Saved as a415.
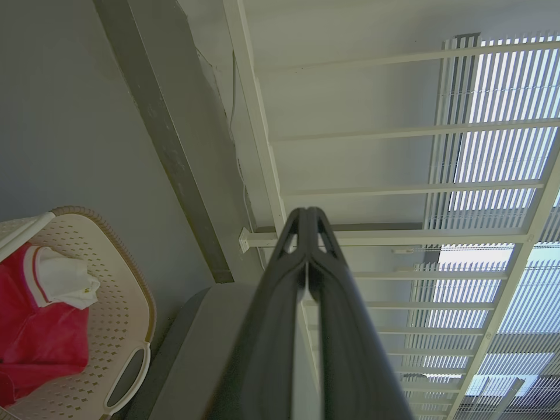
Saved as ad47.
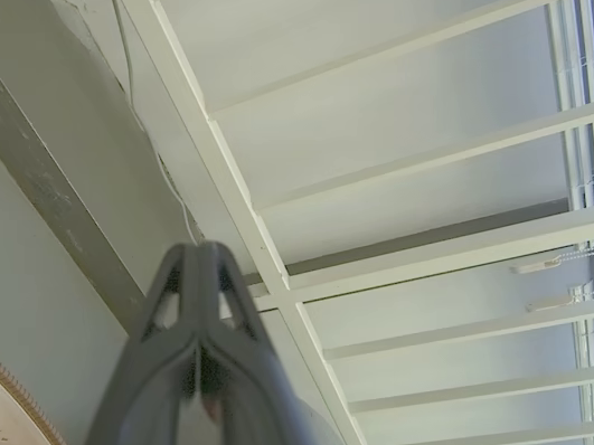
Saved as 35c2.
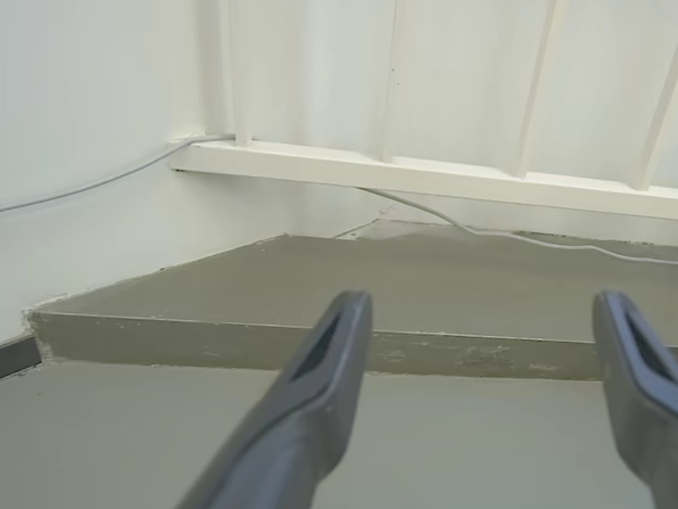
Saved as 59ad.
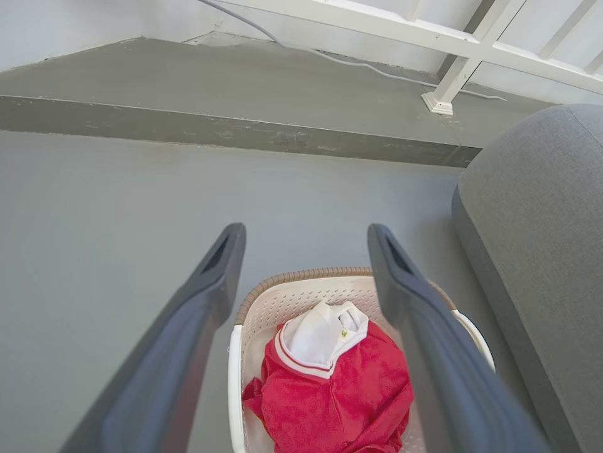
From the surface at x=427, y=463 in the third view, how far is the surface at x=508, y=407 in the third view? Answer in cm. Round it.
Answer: ~15 cm
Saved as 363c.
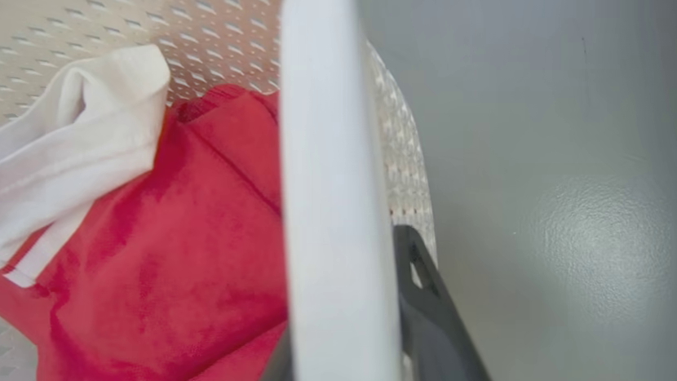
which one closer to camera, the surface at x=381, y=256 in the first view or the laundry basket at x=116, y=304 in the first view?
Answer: the laundry basket at x=116, y=304 in the first view
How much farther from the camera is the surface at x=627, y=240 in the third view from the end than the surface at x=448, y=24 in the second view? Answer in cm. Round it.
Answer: 24 cm
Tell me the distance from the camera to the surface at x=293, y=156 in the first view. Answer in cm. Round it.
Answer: ~107 cm
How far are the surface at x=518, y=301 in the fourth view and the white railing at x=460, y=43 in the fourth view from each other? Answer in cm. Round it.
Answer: ~54 cm
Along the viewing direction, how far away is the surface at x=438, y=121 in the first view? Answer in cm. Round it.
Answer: ~81 cm
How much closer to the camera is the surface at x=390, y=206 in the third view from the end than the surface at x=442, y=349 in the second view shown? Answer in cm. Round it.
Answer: 17 cm
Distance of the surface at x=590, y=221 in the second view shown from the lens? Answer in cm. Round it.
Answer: ~96 cm
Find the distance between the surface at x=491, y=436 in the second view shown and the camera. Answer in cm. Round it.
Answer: ~131 cm
